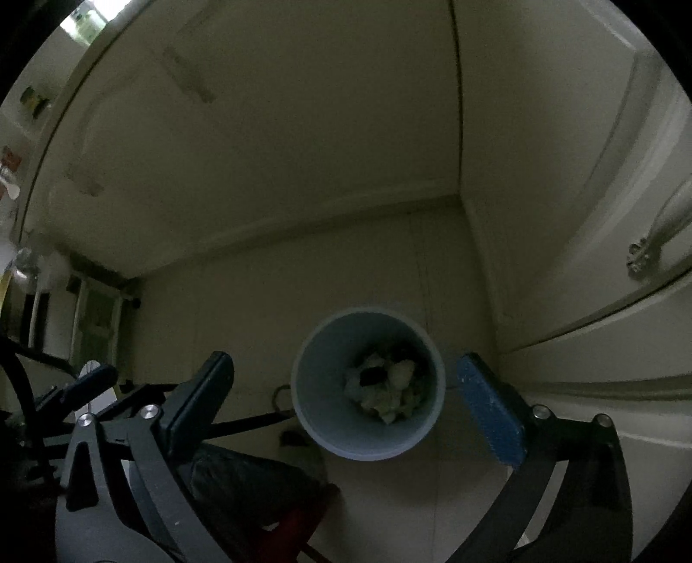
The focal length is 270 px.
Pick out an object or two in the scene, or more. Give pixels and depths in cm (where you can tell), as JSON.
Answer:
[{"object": "trash", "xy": [389, 389]}, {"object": "bin", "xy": [328, 381], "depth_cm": 49.8}]

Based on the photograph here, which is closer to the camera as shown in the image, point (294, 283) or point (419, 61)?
point (419, 61)

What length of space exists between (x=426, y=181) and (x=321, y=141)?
0.262 meters

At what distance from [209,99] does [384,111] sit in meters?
0.300

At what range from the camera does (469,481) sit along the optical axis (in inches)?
16.63

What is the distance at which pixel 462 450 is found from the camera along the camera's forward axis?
1.518 ft

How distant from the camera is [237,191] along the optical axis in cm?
56.4

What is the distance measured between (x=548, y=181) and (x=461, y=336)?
1.333 feet

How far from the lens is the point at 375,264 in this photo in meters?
0.665

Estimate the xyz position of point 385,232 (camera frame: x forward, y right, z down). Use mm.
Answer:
(685, 114, -118)

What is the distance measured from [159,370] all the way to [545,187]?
115.6cm

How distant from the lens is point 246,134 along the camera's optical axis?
0.417m

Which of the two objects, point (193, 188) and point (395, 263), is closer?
point (193, 188)

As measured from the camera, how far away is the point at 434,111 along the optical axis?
15.19 inches

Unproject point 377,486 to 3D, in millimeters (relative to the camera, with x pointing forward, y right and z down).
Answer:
(481, 85, 486)

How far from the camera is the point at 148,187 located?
493 mm

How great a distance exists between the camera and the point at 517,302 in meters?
0.387

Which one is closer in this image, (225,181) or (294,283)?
(225,181)
